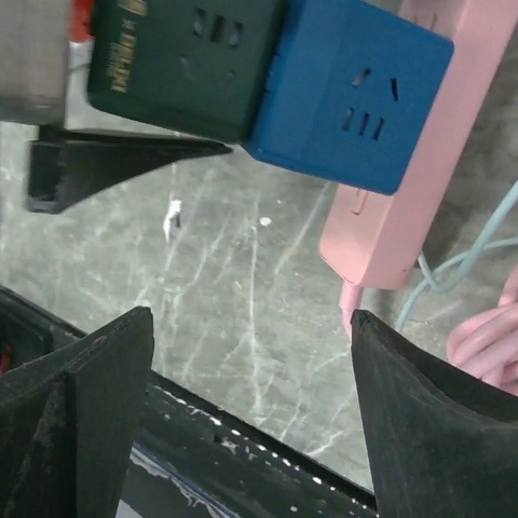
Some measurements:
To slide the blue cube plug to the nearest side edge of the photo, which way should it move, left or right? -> right
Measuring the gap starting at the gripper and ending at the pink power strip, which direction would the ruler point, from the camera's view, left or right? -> right
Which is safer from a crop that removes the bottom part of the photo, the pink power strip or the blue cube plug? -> the blue cube plug
